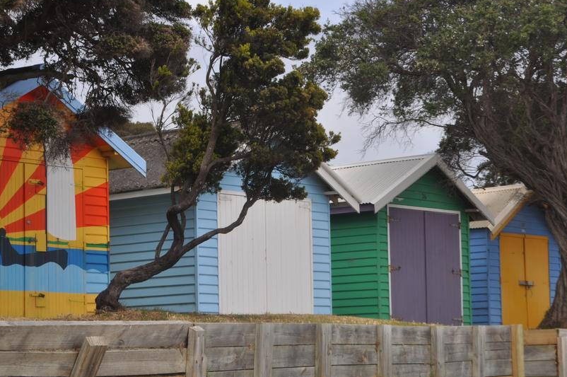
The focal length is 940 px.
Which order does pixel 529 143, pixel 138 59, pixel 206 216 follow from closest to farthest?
pixel 138 59, pixel 206 216, pixel 529 143

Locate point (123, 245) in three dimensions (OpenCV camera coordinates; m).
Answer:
(-3.27, 1.15, 19.08)

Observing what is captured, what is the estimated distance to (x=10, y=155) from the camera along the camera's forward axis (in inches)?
599

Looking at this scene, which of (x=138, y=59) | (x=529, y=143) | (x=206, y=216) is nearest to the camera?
(x=138, y=59)

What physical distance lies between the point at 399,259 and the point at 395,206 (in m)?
1.24

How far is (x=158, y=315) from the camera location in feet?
46.1

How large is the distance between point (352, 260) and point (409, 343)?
29.4ft

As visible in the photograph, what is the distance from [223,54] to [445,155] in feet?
39.8

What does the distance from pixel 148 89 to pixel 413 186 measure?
10162 mm

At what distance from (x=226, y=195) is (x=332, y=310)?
4639 millimetres

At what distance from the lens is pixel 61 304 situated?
1554 cm

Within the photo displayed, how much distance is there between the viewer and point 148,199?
18.8m

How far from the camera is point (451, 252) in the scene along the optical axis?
77.1ft

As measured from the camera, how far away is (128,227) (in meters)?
19.0

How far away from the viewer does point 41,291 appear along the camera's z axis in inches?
603

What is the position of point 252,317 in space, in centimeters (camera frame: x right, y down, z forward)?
(-54, 221, 1609)

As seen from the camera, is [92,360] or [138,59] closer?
[92,360]

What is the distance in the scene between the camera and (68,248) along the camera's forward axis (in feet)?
52.0

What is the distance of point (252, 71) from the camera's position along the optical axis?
13465 millimetres

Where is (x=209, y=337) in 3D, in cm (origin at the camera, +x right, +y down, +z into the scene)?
(-77, 156, 982)

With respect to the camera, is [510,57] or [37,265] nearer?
[37,265]

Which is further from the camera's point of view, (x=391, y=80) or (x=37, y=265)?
(x=391, y=80)

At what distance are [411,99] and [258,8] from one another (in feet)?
30.6
